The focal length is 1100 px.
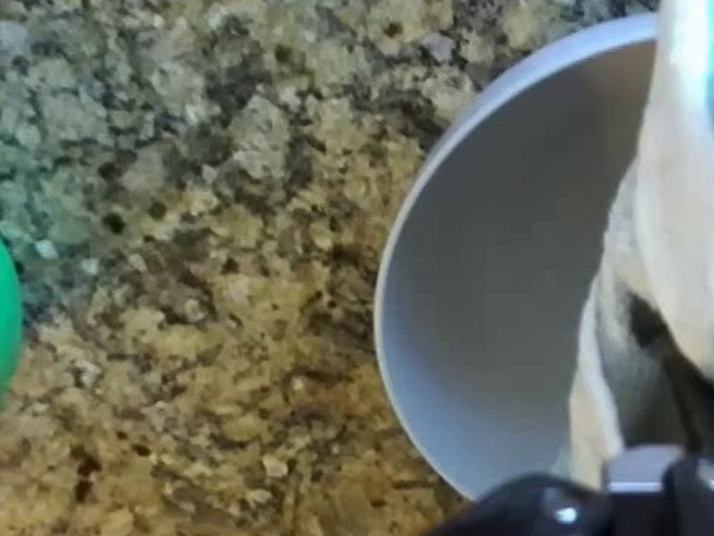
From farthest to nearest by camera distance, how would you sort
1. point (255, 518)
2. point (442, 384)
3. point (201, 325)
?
1. point (255, 518)
2. point (201, 325)
3. point (442, 384)

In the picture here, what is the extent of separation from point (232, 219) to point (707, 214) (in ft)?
0.767

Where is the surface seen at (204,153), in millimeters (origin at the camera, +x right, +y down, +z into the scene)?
(-45, -35, 346)

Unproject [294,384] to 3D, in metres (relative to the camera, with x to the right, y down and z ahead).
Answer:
(-0.021, 0.041, 0.389)

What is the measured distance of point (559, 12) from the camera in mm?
316

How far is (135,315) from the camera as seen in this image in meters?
0.378

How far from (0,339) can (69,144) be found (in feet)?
0.201

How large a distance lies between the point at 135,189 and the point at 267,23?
6.9 cm

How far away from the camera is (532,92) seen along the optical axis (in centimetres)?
28.1

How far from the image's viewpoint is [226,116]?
0.339 metres

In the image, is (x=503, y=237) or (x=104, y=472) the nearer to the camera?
(x=503, y=237)

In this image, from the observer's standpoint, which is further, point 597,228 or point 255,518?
point 255,518

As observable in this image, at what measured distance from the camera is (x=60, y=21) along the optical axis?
12.93 inches

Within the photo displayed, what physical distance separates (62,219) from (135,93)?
2.00 inches

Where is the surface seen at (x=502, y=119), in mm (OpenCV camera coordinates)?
(38, -39, 287)

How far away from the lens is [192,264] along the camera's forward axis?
36.6cm

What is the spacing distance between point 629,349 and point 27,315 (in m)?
0.268

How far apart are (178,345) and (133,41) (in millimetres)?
105

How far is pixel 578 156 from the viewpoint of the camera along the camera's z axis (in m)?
0.314

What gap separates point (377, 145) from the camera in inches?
13.40

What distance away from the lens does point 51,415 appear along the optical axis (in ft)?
1.320

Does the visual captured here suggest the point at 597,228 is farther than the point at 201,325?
No

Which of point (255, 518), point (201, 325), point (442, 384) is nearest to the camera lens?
point (442, 384)
